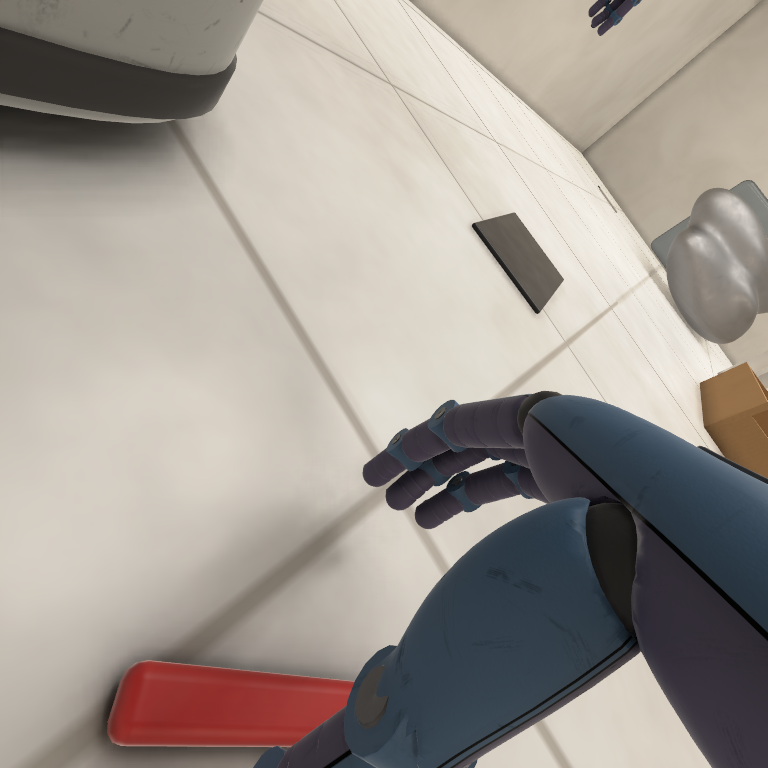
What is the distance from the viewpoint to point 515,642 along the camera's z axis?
76mm

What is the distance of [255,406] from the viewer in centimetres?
23.8

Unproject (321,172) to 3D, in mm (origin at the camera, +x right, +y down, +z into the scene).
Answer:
(-58, -195, 418)

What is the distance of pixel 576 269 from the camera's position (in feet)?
3.369

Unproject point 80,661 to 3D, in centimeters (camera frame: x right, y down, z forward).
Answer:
(-9.6, 8.8, 14.4)

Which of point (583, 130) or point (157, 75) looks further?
point (583, 130)

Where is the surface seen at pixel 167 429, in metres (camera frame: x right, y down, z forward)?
(-0.095, 0.020, 0.200)

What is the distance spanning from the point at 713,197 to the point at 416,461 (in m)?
2.626

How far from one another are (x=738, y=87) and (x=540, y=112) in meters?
1.557

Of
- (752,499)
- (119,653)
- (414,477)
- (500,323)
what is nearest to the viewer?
(752,499)

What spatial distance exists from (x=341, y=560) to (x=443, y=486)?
10.7 cm

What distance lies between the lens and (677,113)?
121.44 inches

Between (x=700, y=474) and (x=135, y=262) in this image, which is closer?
(x=700, y=474)

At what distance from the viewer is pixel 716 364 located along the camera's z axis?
7.696 ft

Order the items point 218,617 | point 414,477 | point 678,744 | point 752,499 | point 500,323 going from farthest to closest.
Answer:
1. point 500,323
2. point 678,744
3. point 414,477
4. point 218,617
5. point 752,499

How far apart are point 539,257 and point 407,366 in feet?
1.831

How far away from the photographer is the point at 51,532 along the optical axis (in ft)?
0.507

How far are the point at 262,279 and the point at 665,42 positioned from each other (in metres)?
3.323

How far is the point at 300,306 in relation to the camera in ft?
0.994

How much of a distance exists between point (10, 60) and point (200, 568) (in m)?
0.212

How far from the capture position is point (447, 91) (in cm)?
102.5

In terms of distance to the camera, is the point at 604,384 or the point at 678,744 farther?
the point at 604,384

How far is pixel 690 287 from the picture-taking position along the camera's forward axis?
2.166 m
